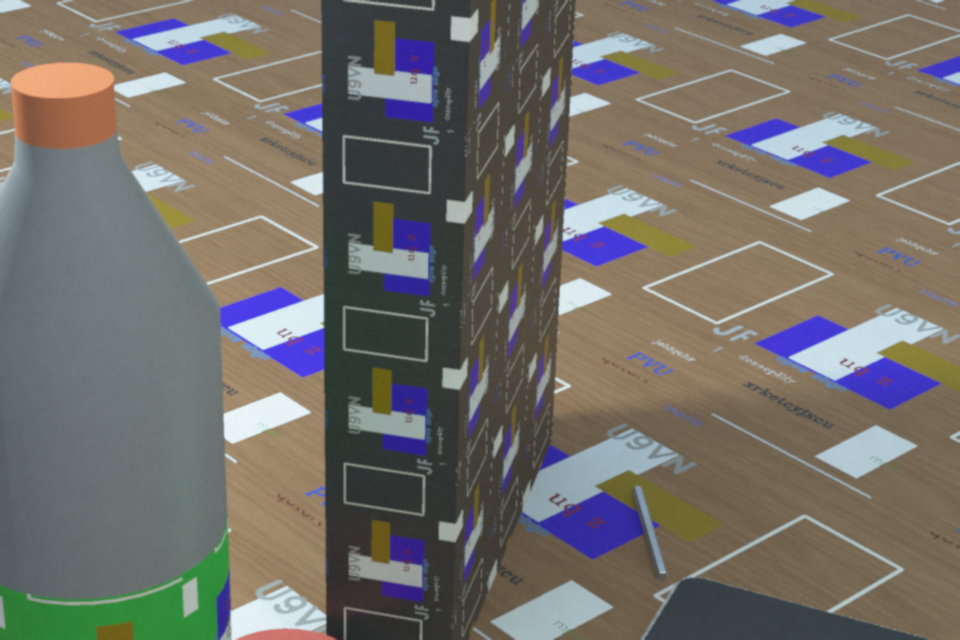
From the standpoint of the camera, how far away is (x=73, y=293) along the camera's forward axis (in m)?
0.576

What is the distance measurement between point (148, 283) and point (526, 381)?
34.5 centimetres

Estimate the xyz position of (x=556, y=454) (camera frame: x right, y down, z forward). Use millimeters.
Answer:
(39, 69, 996)

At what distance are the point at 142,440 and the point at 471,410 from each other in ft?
0.725

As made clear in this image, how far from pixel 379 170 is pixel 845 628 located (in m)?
0.304

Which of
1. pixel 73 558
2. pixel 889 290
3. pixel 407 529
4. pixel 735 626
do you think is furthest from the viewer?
pixel 889 290

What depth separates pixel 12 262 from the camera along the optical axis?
22.77 inches

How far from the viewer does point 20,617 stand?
61.8 cm

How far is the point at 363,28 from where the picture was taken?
2.308 ft

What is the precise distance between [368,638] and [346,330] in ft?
0.481

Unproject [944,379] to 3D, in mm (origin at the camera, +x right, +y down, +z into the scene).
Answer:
(257, 33, 1079)

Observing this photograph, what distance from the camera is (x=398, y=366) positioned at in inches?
30.05

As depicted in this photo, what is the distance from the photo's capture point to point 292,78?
1470 mm

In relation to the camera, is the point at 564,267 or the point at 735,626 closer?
the point at 735,626

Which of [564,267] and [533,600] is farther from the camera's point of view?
[564,267]

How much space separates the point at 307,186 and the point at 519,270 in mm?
462

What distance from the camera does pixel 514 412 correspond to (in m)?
0.888

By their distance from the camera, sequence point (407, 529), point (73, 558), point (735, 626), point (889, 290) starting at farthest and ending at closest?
point (889, 290) → point (735, 626) → point (407, 529) → point (73, 558)

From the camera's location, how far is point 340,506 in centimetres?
80.0

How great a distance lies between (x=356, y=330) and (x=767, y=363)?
0.390 m

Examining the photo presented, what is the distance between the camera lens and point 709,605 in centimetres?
86.8

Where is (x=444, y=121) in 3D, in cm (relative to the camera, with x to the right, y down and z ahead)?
(-1.3, -7.3, 71.2)

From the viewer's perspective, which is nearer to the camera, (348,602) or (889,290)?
(348,602)
